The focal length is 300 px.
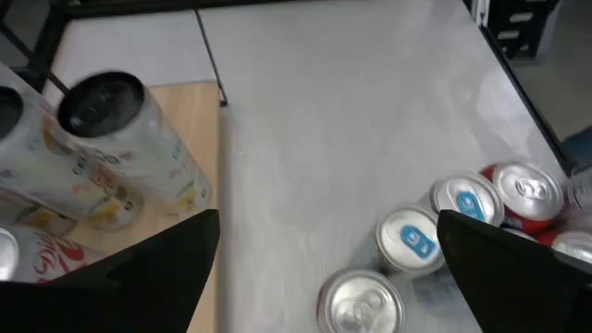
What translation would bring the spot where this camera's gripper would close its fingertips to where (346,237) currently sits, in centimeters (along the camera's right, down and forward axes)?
(4.6, 6.1, 24.5)

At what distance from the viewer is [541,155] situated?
40.5cm

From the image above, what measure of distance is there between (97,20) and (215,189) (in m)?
0.460

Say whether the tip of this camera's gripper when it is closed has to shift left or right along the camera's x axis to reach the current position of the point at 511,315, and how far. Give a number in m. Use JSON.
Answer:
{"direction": "right", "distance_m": 0.043}

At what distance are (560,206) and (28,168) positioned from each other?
39.3cm

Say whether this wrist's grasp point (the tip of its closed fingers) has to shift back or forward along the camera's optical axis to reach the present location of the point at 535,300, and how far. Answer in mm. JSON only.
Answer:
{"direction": "back", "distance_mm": 43}

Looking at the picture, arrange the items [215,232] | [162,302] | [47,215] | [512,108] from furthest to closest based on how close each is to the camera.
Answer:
[512,108], [47,215], [215,232], [162,302]

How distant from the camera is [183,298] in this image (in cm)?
8.1

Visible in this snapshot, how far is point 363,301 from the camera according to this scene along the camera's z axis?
21.0cm

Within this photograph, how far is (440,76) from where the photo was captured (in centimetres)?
47.5

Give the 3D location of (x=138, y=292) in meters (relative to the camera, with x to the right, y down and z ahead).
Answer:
(-0.034, 0.026, 0.062)

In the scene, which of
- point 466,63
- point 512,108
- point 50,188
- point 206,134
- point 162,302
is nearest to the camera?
point 162,302

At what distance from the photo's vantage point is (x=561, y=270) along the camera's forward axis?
0.062m

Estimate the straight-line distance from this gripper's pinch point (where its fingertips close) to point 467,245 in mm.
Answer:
46

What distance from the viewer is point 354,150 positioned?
41.1 centimetres

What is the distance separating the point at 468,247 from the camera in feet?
0.289

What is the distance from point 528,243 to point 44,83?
62.7cm

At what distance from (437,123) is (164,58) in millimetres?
447

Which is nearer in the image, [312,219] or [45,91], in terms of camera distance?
[312,219]

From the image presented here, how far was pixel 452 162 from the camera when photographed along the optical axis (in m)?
0.401

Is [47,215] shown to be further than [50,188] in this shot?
Yes

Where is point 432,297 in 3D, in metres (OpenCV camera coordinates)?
(0.145, 0.139, 0.322)

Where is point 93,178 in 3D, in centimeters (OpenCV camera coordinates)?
(-17.1, 0.8, 24.7)

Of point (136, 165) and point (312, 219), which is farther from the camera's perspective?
point (312, 219)

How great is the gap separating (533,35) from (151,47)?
2.692ft

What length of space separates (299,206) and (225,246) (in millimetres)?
100

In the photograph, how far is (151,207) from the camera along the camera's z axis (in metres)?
0.323
